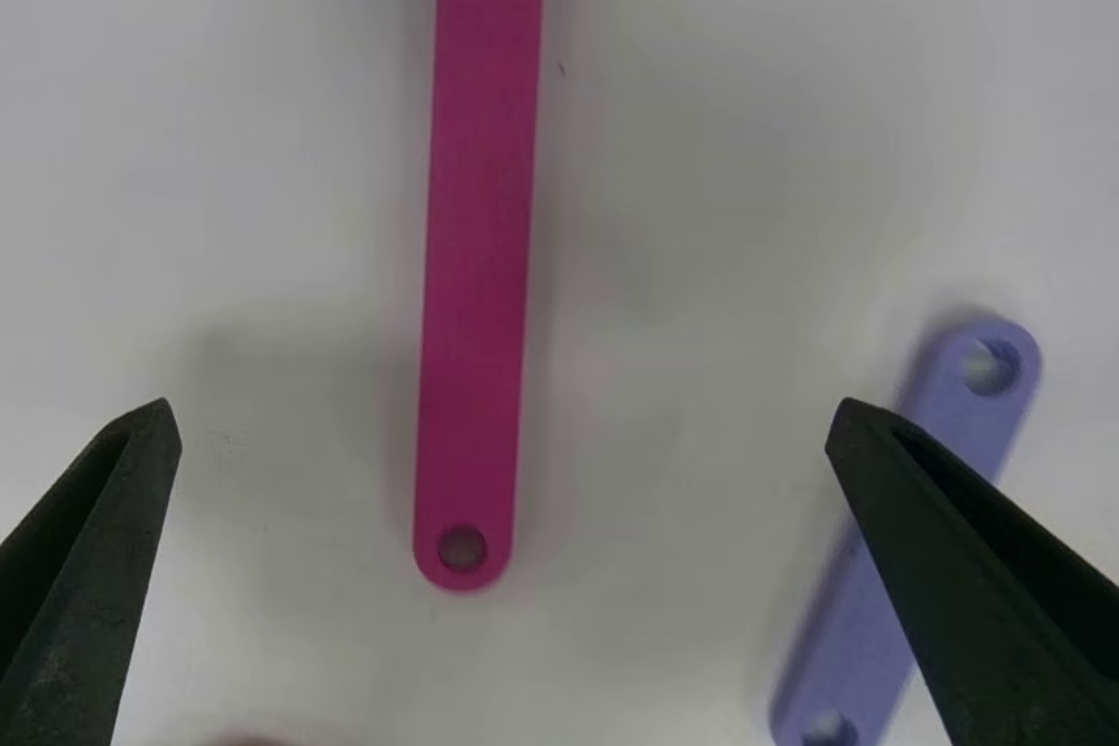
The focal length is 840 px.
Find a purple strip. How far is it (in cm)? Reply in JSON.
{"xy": [967, 399], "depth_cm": 14.7}
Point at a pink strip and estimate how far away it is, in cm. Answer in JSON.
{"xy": [486, 80], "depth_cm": 14.3}
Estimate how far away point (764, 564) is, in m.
0.159
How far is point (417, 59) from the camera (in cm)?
15.5
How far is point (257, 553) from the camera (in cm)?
16.3
